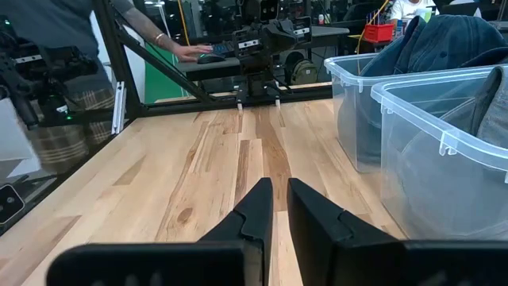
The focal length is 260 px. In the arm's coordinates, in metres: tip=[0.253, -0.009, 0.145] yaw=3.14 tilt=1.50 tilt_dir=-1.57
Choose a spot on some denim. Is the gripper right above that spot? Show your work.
Denim: at (448, 43)
Where the gripper would land: below the picture
Offset right in the picture ≈ 0.263 m
Offset up in the picture ≈ 0.297 m
Picture right, in the arm's axes = (cos(yaw), sin(yaw)) = (cos(3.14), sin(3.14)) = (-1.000, 0.002)
Picture up, in the arm's axes = (-sin(yaw), cos(yaw)) = (-0.002, -1.000)
Move = offset right × picture right + offset up × picture up = 0.263 × (-1.000, 0.002) + 0.297 × (-0.002, -1.000) = (-0.264, -0.296) m
Target = tip + move = (0.253, -0.009) + (-0.264, -0.296) = (-0.011, -0.305) m
Length of the move = √((-0.264)² + (-0.296)²) = 0.397 m
Lined up (within 0.02 m)? 0.397 ≥ 0.02, so no
